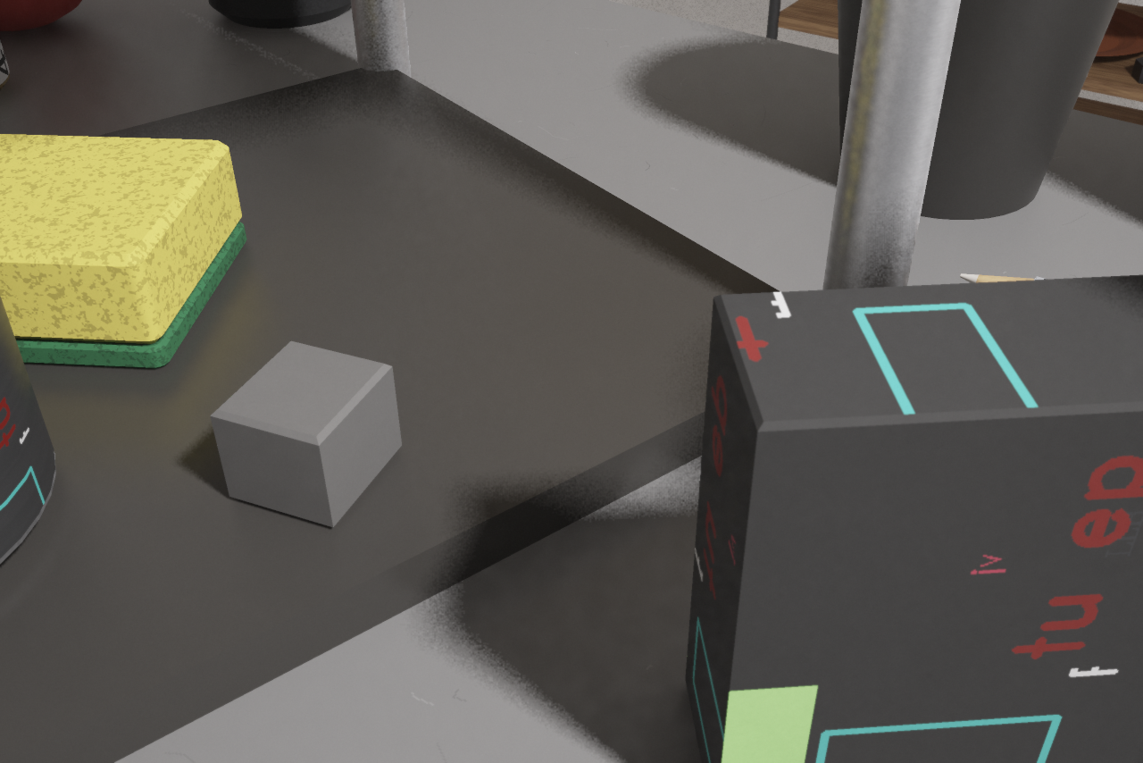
In terms of distance to the camera, between the point at column 764, row 717 and the point at column 838, row 380 the larger belongs to the point at column 764, row 717.
Of the point at column 657, row 284 and the block located at column 308, row 431, the shallower in depth is the block located at column 308, row 431.
Looking at the point at column 712, row 512 and the point at column 396, row 373, the camera sits closer to the point at column 712, row 512.
